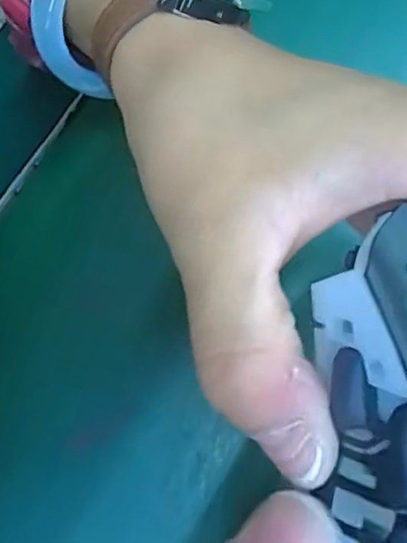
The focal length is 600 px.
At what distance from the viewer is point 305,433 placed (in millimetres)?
120

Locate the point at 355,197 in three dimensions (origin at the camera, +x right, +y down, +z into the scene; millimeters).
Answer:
(33, -16, 125)

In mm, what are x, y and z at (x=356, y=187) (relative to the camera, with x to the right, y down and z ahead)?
(33, -19, 125)

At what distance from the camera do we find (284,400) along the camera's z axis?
11.9 cm

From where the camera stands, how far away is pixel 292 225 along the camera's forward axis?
0.126 meters

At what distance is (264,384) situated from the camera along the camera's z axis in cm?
11.9

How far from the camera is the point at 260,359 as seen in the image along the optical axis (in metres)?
0.119

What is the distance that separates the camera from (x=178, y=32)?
15.1 cm

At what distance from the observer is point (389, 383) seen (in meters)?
0.114

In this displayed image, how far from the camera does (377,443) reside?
0.398 feet

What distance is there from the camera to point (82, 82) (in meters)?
0.206
